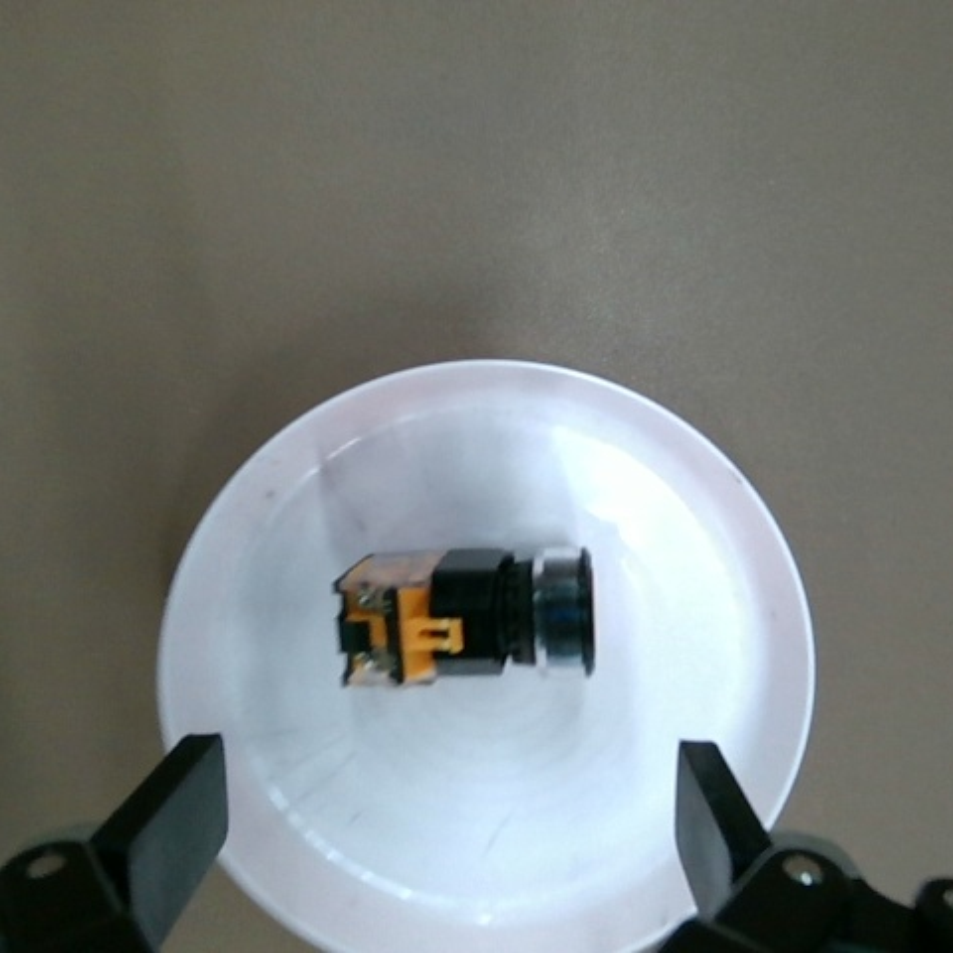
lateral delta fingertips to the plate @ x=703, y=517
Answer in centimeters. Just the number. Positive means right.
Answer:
6.8
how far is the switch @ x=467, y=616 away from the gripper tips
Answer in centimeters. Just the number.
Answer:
4.0
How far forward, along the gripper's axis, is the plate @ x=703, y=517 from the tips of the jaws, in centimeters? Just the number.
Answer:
6.4
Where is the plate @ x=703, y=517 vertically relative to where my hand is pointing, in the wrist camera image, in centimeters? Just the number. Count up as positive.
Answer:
4.2
